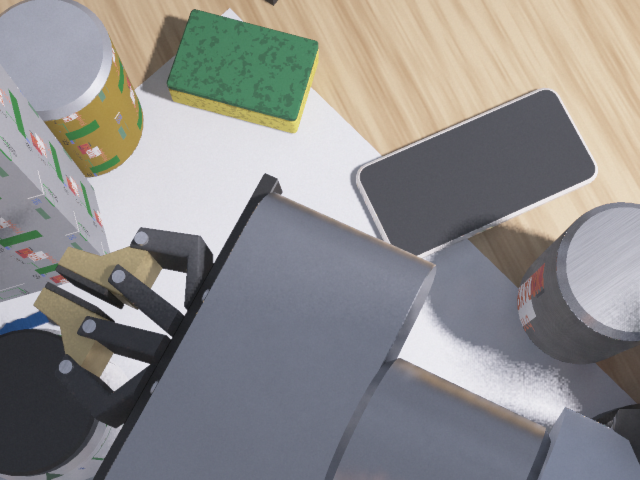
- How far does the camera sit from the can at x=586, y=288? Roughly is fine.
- Its depth is about 50 centimeters.
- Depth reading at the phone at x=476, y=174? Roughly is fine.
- The phone at x=476, y=174 sits about 62 centimeters away.
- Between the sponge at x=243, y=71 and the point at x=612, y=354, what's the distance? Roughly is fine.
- Just about 28 centimeters.
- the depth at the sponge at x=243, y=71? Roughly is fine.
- It's about 62 centimeters away.
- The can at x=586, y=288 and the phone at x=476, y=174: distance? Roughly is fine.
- approx 14 centimeters
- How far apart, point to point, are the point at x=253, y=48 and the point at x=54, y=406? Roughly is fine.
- It comes to 26 centimeters.
